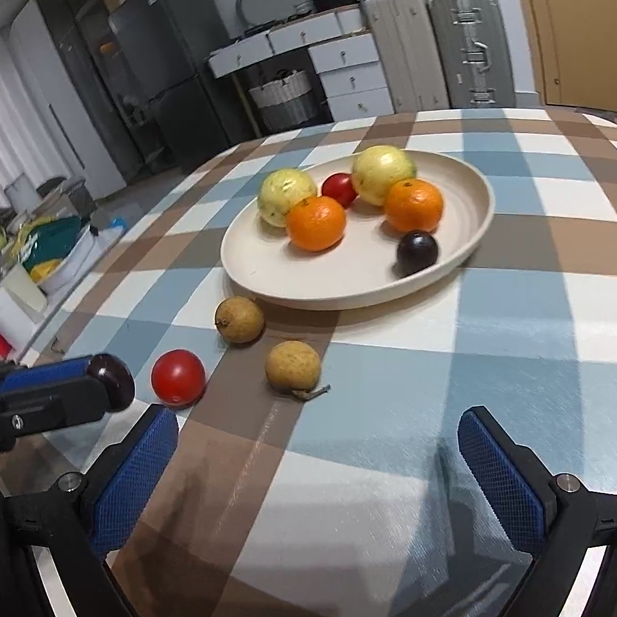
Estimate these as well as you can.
Looking at the picture, what's the actual width of the tan round fruit at (293, 365)? Tell me briefly.
Something like 0.027 metres.
Is the small tan fruit at (239, 316)'s width bigger than 0.066 metres?
No.
Can you tell how far the red tomato at (176, 377) is from the camera? Answer in a sentence.
The camera is 0.173 metres from the red tomato at (176, 377).
So which is further, the cream plate or the dark purple round fruit at (418, 250)? Answer in a sentence.
My answer is the cream plate.
farther from camera: the small tan fruit at (239, 316) or the tan round fruit at (293, 365)? Answer in a sentence.
The small tan fruit is deeper.
